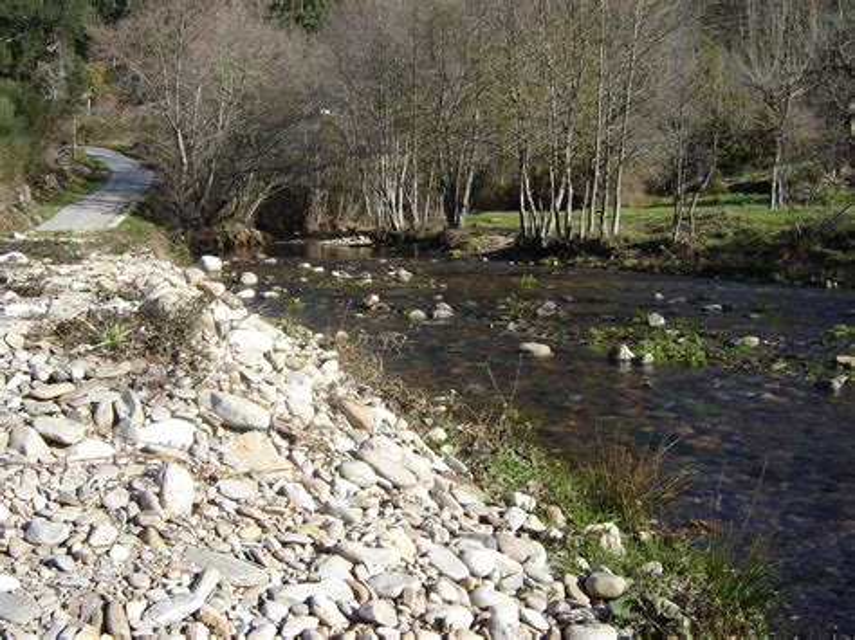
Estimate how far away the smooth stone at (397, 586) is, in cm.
465.2
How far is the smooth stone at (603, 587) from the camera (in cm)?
515.6
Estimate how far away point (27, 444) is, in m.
5.105
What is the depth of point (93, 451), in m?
5.203
